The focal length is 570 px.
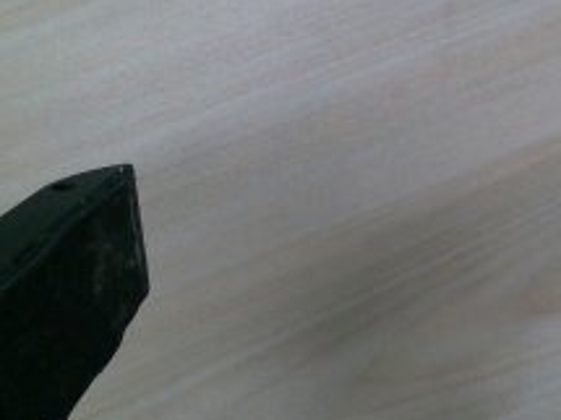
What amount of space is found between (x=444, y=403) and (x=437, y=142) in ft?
0.217

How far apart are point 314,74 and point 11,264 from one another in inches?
3.86

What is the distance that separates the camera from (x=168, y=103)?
0.512ft

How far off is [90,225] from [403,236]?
0.082m

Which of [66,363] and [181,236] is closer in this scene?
[66,363]

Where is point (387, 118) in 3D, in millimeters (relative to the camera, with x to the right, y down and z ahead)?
(28, -24, 146)

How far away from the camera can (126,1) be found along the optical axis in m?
0.160

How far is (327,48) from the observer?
15.0 centimetres

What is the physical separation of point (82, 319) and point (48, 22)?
0.111m

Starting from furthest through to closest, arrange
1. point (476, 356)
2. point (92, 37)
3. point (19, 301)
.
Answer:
1. point (92, 37)
2. point (476, 356)
3. point (19, 301)

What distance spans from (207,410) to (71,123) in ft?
0.269

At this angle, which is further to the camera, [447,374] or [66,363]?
[447,374]

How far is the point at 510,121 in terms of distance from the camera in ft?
0.460

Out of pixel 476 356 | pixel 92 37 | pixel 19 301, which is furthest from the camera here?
pixel 92 37

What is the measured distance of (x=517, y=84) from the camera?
140mm

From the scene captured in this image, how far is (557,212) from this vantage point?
0.136 metres

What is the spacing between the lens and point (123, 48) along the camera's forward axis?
0.522 ft

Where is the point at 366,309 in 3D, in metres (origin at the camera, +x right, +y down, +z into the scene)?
(0.022, 0.025, 0.143)

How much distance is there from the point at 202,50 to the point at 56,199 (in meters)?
0.082

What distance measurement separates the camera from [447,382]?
0.454ft

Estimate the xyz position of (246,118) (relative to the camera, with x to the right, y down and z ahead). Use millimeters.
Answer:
(-8, -24, 152)

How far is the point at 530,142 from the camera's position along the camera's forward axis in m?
0.139
